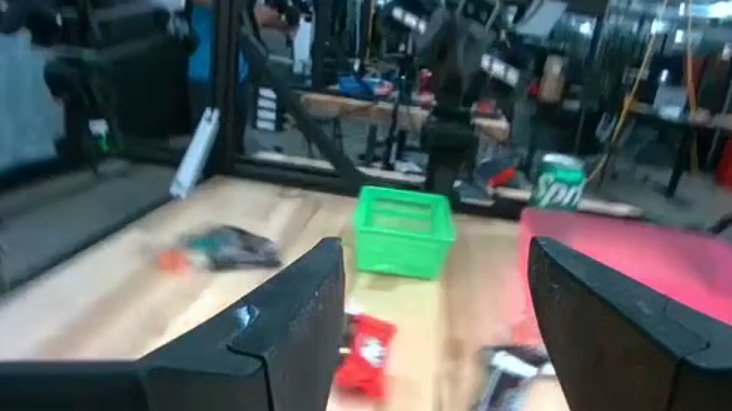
Input: Distance of the spot at (103, 309) from the lens in inches? Format: JSON
Output: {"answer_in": 16.8}
Input: Give the depth of the spot at (259, 362) relative to the camera. Give it in inches. Format: JSON
Output: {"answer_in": 2.3}
Input: Roughly how far is the spot at (259, 362) from the spot at (291, 221) in the actual scene in inches? Format: JSON
Output: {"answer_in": 23.6}
Input: what depth is the spot at (300, 364) at
Give it in inches. Format: JSON
Output: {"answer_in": 2.8}
Input: How far is the spot at (300, 364) located from the spot at (328, 353) in inches? Format: JSON
Output: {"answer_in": 0.7}
Input: What's the z-distance of the spot at (374, 399) from the camera in inches? Format: JSON
Output: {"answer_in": 13.9}
